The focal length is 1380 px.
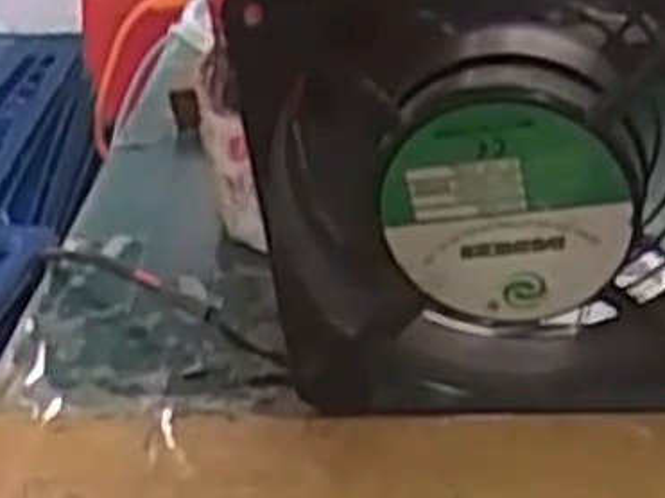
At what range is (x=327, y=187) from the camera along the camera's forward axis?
0.368 metres

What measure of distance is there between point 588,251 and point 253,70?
8.9 cm

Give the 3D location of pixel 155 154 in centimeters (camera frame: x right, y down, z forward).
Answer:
(-6.3, -3.3, 50.5)

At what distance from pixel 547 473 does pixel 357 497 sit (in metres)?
0.048

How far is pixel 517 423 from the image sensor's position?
35.4cm

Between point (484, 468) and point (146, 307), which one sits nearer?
point (484, 468)

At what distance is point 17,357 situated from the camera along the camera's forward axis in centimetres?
42.0

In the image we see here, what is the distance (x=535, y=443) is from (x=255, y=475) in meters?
0.072

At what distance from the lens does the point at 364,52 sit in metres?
0.328

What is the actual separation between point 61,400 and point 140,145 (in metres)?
0.142

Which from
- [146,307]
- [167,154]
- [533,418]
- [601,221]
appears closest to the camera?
[601,221]

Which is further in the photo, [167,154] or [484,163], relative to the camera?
[167,154]

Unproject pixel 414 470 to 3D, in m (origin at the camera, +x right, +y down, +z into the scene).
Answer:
(0.021, 0.057, 0.350)

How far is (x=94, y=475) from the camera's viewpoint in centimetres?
36.3

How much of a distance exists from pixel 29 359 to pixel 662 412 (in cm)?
18.6

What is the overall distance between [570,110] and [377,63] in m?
0.049

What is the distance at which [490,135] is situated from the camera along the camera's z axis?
31.7 centimetres

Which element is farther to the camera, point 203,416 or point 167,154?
point 167,154

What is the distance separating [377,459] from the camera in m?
0.353

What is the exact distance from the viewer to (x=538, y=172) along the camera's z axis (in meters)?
0.319

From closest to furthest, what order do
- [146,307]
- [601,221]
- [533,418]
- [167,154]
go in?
[601,221] < [533,418] < [146,307] < [167,154]

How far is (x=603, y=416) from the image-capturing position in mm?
349

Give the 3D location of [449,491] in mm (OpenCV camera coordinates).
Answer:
(29, 61, 342)
